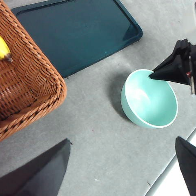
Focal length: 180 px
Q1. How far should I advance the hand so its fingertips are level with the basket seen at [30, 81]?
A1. 18.6 cm

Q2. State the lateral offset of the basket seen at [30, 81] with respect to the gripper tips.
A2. left 15.1 cm

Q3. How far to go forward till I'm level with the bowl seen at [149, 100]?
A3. 27.6 cm

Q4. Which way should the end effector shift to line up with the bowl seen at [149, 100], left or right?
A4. right

